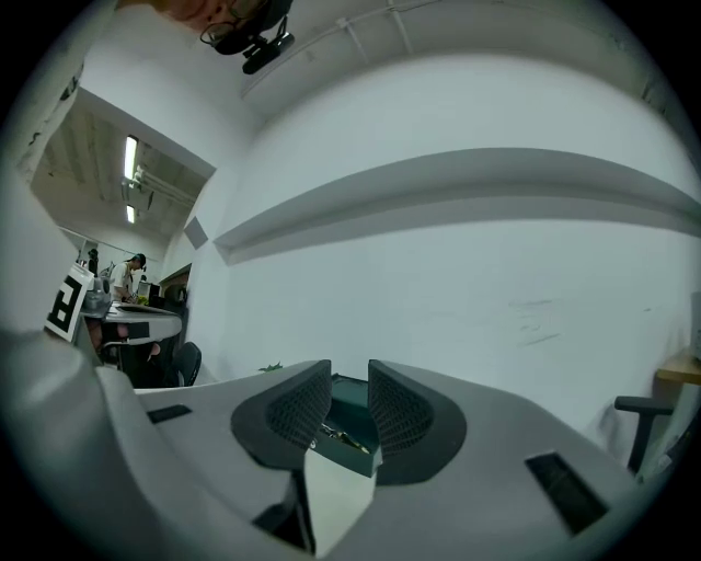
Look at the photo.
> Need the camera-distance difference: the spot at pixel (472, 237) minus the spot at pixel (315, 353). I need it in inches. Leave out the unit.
-5.9
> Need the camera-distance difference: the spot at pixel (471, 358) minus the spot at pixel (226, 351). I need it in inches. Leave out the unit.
-20.9
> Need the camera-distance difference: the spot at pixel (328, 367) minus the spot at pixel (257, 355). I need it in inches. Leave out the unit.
-25.8
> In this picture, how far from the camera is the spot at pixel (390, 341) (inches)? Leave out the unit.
19.8
